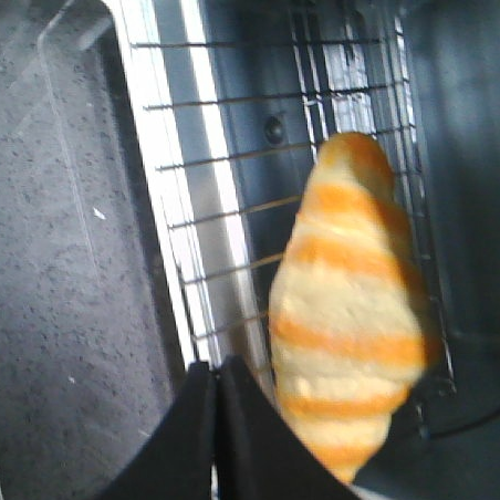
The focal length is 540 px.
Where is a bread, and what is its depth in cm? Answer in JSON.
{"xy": [354, 336], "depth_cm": 24.7}
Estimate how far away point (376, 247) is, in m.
0.245
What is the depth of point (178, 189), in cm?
26.5
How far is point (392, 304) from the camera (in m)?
0.248
